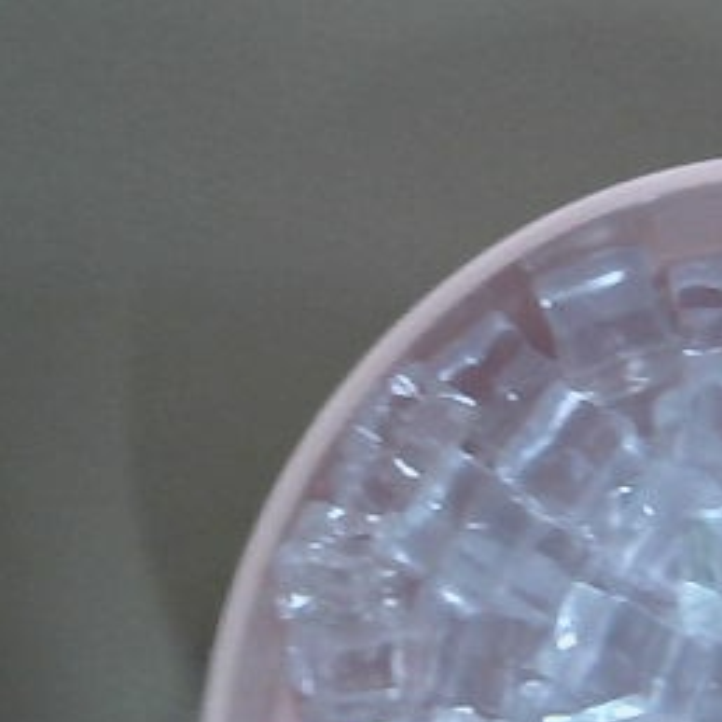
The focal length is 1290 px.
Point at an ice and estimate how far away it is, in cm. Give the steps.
Location: (603, 312)
Edge pixels: (556, 339), (661, 302)
Size in the image = √((661 − 556)² + (339 − 302)²) = 111 px
Real size ≈ 2.3 cm
Depth = focal length × real size / size in the image = 1290 × 2.3 / 111 = 26.7 cm
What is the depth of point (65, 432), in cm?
29.3
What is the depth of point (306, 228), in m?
0.300
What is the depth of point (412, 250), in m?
0.304
